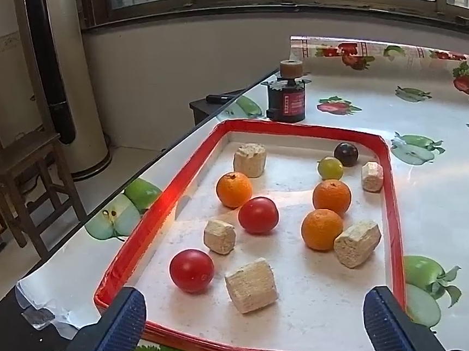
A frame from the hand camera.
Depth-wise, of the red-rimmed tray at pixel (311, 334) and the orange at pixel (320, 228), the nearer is the red-rimmed tray.
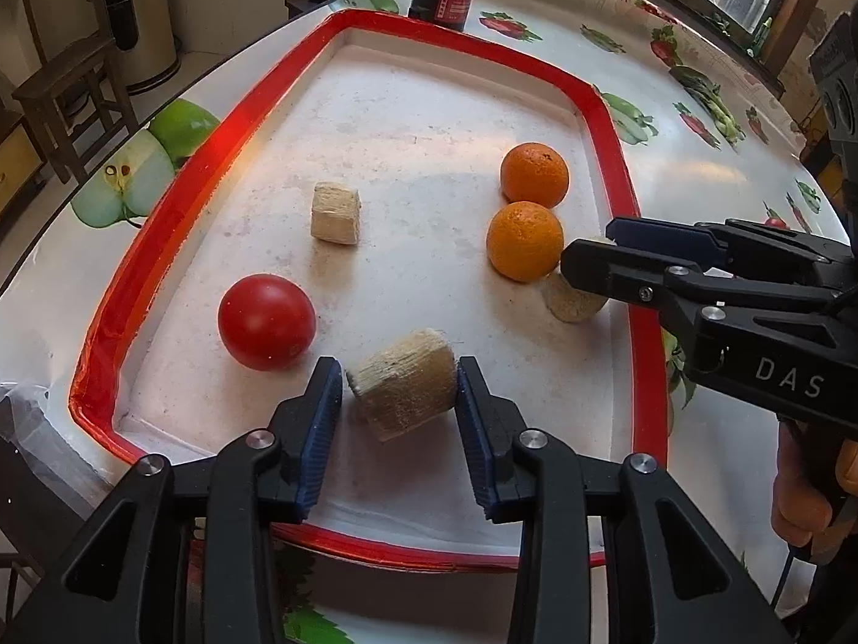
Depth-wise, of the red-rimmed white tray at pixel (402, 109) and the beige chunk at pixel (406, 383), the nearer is the beige chunk.
